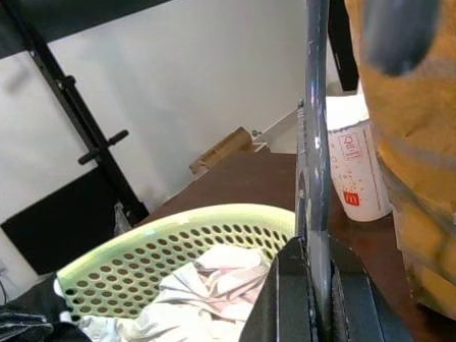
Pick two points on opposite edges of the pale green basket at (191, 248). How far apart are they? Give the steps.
Physical size ≈ 22.4 cm
Endpoints: (67, 301), (283, 209)
Size in pixels = √((283 − 67)² + (301 − 209)²) = 235 px
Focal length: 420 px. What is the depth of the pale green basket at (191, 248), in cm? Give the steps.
Depth = focal length × physical size / size in pixels = 420 × 22.4 / 235 = 40.0 cm
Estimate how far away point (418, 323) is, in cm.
32.9
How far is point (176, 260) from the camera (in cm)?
41.2
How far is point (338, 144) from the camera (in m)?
0.42
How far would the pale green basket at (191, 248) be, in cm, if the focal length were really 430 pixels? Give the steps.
Depth = focal length × physical size / size in pixels = 430 × 22.4 / 235 = 41.0 cm
